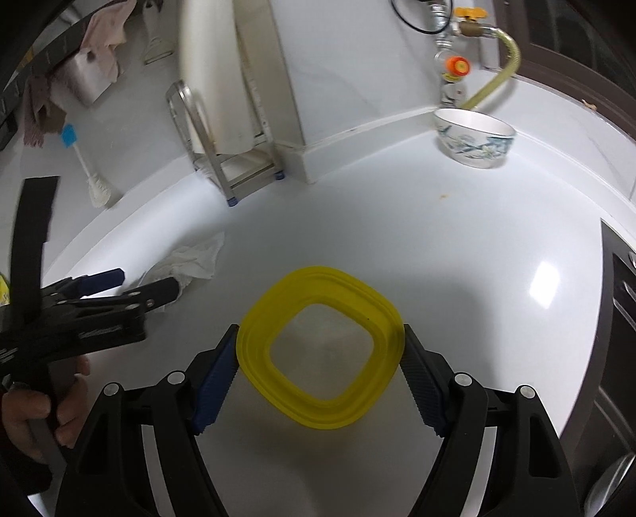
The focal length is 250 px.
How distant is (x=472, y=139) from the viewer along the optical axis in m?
0.210

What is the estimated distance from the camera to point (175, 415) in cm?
5.4

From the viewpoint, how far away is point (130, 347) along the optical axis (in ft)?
0.541

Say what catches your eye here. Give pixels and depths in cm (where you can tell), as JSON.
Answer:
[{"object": "patterned bowl", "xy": [475, 137], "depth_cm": 20.6}, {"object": "yellow container", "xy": [318, 353], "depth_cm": 14.2}, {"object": "gas hose", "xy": [505, 74]}]

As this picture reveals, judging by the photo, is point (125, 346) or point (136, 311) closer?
point (136, 311)

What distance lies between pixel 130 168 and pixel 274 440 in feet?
1.552

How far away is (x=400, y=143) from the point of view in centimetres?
31.6

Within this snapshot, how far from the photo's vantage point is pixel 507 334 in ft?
0.396

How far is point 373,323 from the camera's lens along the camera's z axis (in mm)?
117

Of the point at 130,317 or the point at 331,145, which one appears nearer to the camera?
the point at 130,317

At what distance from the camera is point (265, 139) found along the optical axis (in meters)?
0.253

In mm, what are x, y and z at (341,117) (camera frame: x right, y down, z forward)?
(27, -186, 253)

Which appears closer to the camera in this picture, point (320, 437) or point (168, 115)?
point (320, 437)

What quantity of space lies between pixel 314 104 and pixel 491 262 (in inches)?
9.25

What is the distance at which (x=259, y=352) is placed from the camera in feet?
0.375

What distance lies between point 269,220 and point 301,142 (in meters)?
0.099

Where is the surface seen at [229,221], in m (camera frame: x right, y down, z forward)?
(-0.098, -0.055, 0.253)

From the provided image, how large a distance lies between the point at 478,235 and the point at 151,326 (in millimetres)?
297
